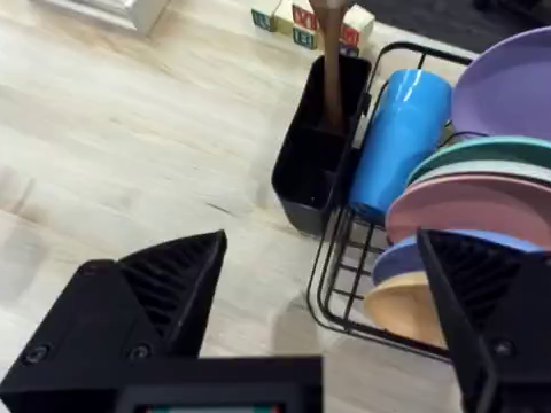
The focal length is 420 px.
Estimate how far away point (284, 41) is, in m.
0.550
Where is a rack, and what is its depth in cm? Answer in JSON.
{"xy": [352, 242], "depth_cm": 46.3}
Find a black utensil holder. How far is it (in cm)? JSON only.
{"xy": [317, 156], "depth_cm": 44.2}
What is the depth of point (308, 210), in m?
0.357
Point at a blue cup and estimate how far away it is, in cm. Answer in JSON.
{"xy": [414, 108], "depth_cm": 41.4}
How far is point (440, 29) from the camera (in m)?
1.636
